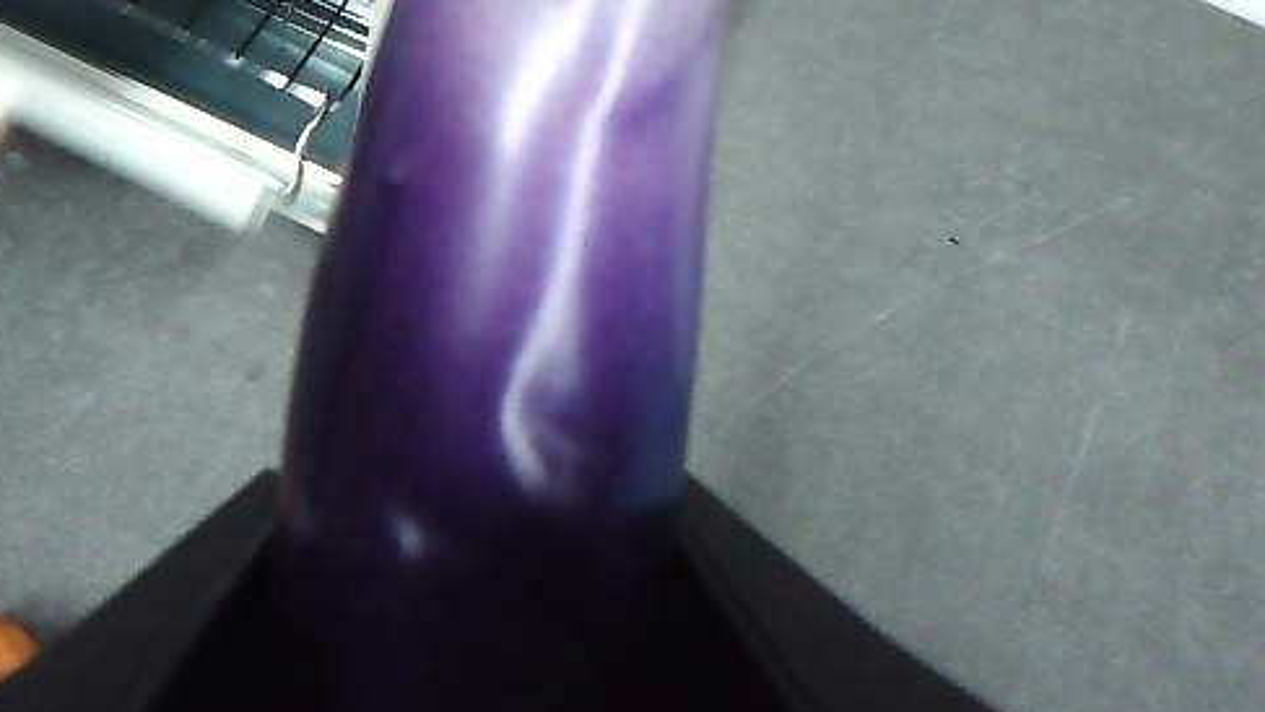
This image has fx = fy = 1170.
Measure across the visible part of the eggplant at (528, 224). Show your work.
True size ≈ 2.8 cm
Edges: (339, 203), (703, 244)
Apparent size = √((703 - 339)² + (244 - 203)²) = 366 px
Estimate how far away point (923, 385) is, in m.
0.555
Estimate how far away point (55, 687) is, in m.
0.079
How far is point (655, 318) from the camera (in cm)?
8.5
